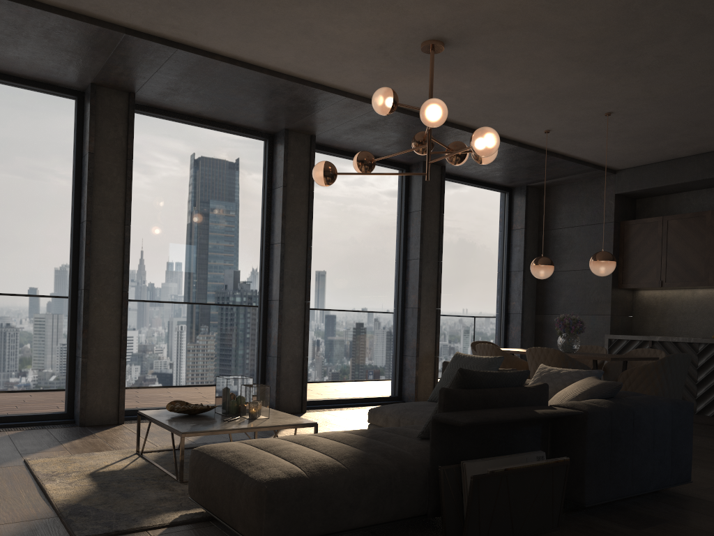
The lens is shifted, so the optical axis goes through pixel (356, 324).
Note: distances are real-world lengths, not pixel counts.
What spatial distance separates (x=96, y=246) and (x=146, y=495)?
9.61 ft

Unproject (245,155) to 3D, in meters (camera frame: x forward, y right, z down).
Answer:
(6.54, -1.19, -1.79)

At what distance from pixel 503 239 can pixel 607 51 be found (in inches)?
172

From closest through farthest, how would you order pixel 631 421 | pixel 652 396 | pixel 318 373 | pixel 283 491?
1. pixel 283 491
2. pixel 631 421
3. pixel 652 396
4. pixel 318 373

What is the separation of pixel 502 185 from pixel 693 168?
2.44 meters

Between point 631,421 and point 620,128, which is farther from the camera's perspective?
point 620,128

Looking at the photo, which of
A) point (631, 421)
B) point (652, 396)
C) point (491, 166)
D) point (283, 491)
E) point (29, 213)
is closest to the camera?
point (283, 491)

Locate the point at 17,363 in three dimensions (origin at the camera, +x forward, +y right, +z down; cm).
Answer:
(537, -296, 34)

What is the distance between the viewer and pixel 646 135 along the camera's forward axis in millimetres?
6451

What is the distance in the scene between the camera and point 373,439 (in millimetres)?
3309

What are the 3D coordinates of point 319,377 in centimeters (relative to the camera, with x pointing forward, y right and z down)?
(713, -43, 61)

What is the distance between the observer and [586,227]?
27.0 feet

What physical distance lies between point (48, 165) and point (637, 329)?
711cm

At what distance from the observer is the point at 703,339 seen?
6.84 m

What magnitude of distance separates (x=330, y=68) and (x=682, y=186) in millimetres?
4757

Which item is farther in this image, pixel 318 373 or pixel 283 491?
pixel 318 373

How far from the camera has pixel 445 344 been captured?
825cm

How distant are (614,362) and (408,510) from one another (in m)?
4.23

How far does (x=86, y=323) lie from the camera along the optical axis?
5.40 metres

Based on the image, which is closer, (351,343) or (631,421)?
(631,421)

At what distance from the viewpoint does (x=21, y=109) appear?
5.34 m

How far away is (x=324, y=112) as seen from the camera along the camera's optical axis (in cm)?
594

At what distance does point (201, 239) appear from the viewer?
20.6 ft
